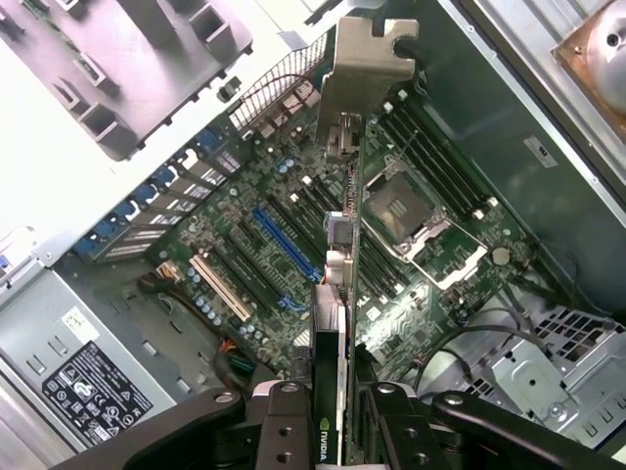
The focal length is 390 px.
Operator: Under 20 centimetres from the camera, the motherboard at 253,211? (yes/no)
Robot: no
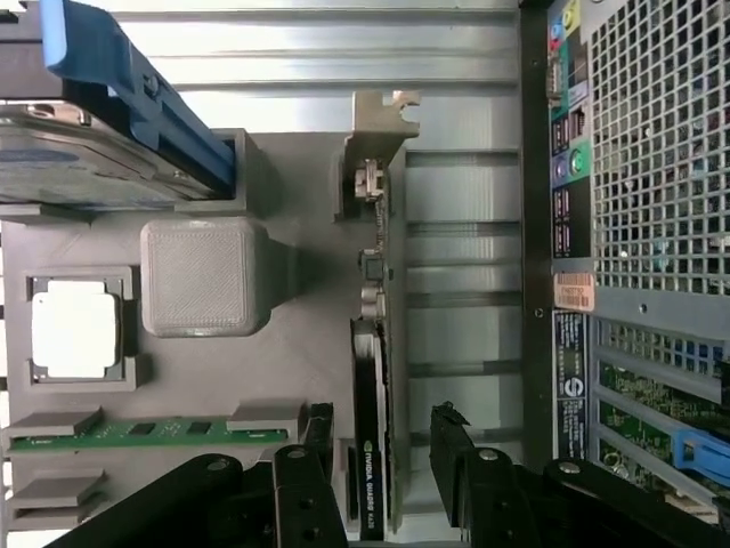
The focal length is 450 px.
Operator: Under 31 centimetres from the camera, the spot at pixel 643,247? (yes/no)
Robot: yes
